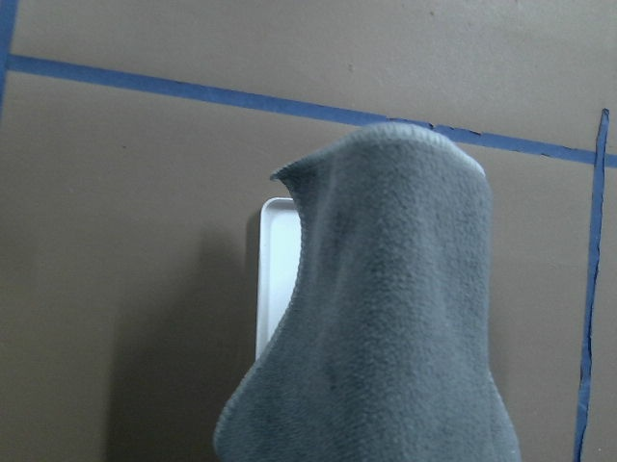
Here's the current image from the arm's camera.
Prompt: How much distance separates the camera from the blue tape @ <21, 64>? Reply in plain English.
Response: Looking through the camera, the blue tape @ <21, 64> is about 26.1 cm away.

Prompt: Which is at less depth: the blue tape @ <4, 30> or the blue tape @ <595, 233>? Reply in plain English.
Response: The blue tape @ <4, 30> and the blue tape @ <595, 233> differ in depth, and the closer of them is the blue tape @ <4, 30>.

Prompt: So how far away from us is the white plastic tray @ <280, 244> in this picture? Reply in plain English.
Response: Looking through the camera, the white plastic tray @ <280, 244> is about 28.4 cm away.

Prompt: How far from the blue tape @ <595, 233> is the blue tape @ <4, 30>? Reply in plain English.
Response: Going straight from the blue tape @ <4, 30> to the blue tape @ <595, 233> covers 41.2 cm.

